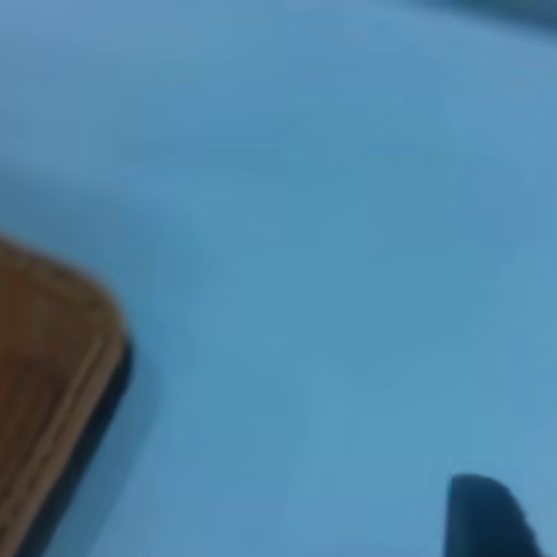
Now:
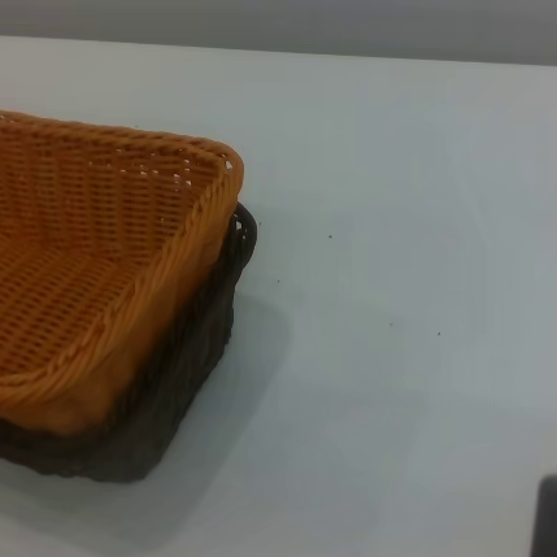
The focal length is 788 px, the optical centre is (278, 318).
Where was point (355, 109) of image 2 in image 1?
[236, 98]
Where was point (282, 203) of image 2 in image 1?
[153, 231]
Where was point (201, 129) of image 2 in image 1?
[59, 107]
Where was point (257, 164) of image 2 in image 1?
[126, 171]
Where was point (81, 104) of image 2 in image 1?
out of view
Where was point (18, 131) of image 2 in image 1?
out of view
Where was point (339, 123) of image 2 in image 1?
[218, 118]
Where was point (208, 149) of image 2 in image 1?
[76, 288]
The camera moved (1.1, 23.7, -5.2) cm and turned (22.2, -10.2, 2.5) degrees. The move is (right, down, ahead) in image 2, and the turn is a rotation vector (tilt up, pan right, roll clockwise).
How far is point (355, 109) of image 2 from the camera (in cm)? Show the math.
Same point in image 1: (236, 98)
Lens distortion: small
Corrected for the turn = (236, 98) rotated by (-22.2, 10.2, -2.5) degrees = (375, 408)
Disparity in y = 408 - 109 = 299 px
Pixels from centre = 408 - 318 = 90 px
Depth = (focal length * move down - pixels from centre * move ahead) / disparity = (788 * 23.7 - 90 * (-5.2)) / 299 = (18675.6 - (-468)) / 299 = 19143.6 / 299 = 64.0 cm
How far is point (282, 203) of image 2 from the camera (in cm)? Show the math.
Same point in image 1: (153, 231)
Lens distortion: small
Corrected for the turn = (153, 231) rotated by (-22.2, 10.2, -2.5) degrees = (297, 545)
Disparity in y = 545 - 203 = 342 px
Pixels from centre = 545 - 318 = 227 px
Depth = (focal length * move down - pixels from centre * move ahead) / disparity = (788 * 23.7 - 227 * (-5.2)) / 342 = (18675.6 - (-1180.4)) / 342 = 19856 / 342 = 58.1 cm
